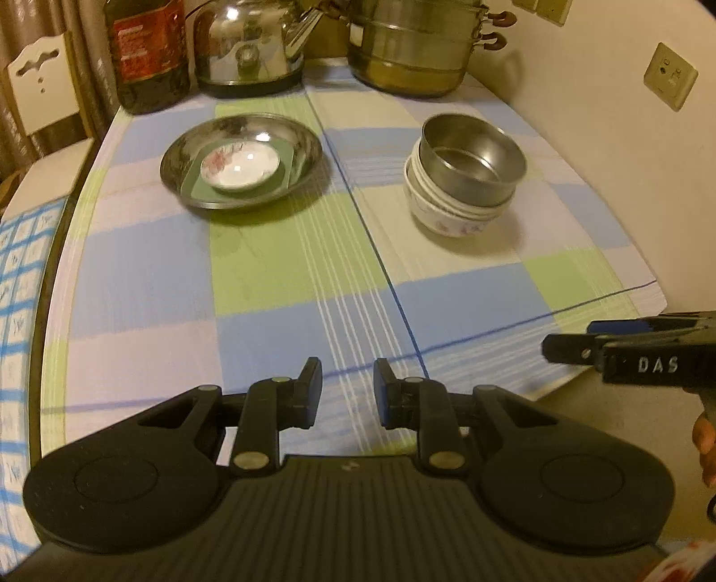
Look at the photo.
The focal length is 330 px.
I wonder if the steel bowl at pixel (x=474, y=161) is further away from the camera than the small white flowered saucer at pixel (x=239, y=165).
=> No
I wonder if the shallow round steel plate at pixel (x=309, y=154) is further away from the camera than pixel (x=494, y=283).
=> Yes
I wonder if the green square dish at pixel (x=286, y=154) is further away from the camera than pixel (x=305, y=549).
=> Yes
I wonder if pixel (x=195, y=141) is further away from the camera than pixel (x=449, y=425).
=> Yes
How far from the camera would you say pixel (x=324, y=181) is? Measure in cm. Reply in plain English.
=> Approximately 41.9 centimeters.
